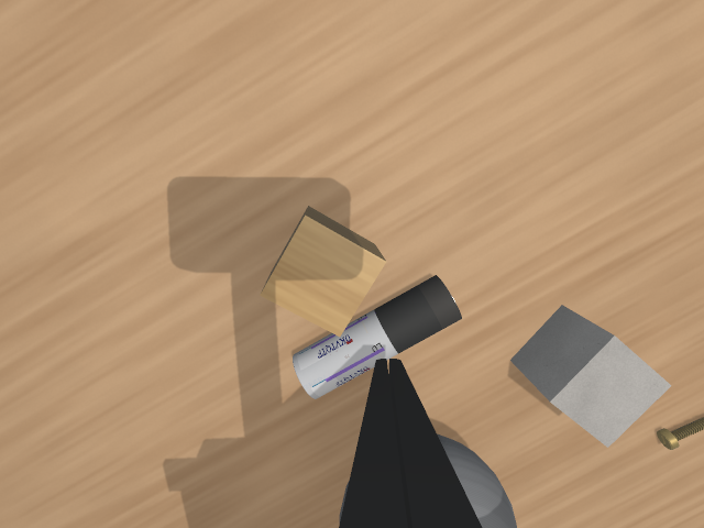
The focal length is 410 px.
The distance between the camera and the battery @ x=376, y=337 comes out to 16.3cm.
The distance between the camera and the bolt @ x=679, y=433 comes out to 20.2cm.
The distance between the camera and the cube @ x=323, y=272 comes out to 14.2cm.
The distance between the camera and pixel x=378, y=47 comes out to 15.6cm.
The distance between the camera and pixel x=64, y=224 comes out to 16.3cm.
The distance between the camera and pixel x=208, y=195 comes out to 16.5cm.
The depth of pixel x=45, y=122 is 15.4cm.
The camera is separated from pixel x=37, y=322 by 17.2cm.
